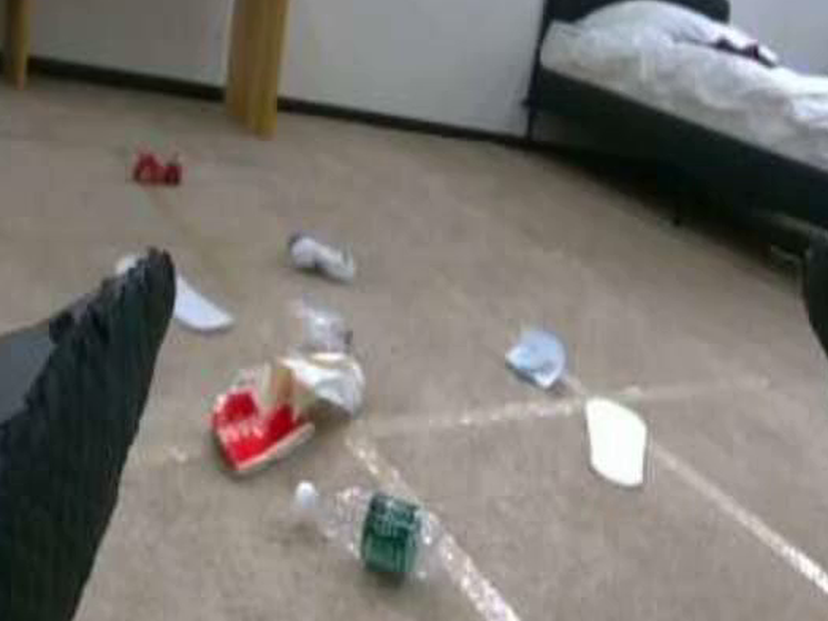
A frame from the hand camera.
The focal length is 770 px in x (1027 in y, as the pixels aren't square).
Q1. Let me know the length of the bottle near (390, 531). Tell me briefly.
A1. Roughly 18 cm.

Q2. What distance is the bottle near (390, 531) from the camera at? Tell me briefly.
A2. It's about 86 cm away.

